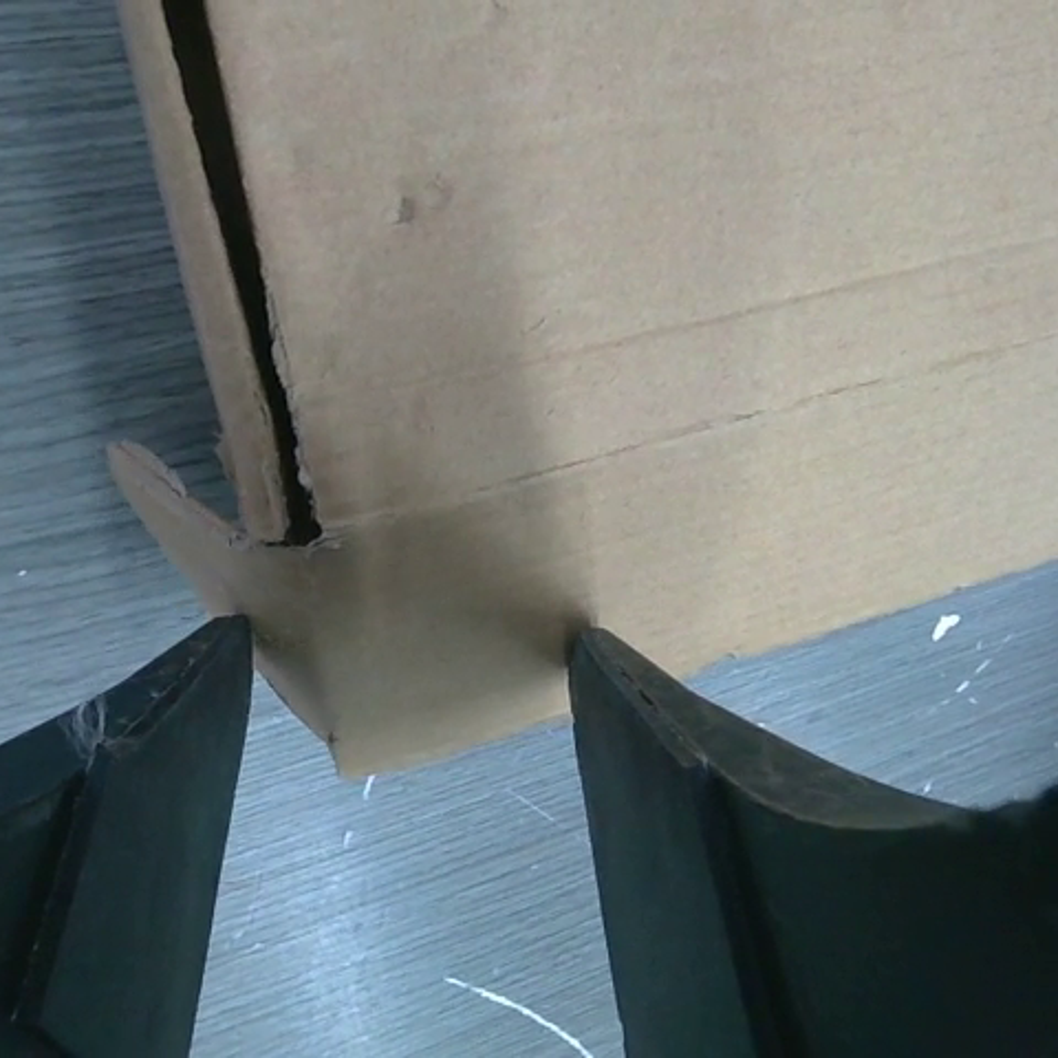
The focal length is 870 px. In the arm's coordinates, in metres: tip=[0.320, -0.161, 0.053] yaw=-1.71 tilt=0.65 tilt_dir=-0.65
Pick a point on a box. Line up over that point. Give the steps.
Box: at (675, 325)
Going straight down, the gripper lands at: (402, 631)
Gap right in the picture: about 0.034 m
Gap up in the picture: about 0.052 m
Picture right, in the arm's axes = (cos(yaw), sin(yaw)) = (cos(-1.71), sin(-1.71)) = (-0.139, -0.990)
Picture up, in the arm's axes = (-sin(yaw), cos(yaw)) = (0.990, -0.139)
Move = gap right * picture right + gap up * picture up = 0.034 * (-0.139, -0.990) + 0.052 * (0.990, -0.139) = (0.047, -0.041) m
New position = tip + move = (0.320, -0.161) + (0.047, -0.041) = (0.367, -0.202) m
Length of the move = sqrt(0.047^2 + (-0.041)^2) = 0.062 m
Lined up before moving (within 0.02 m)? 0.062 >= 0.02, so no
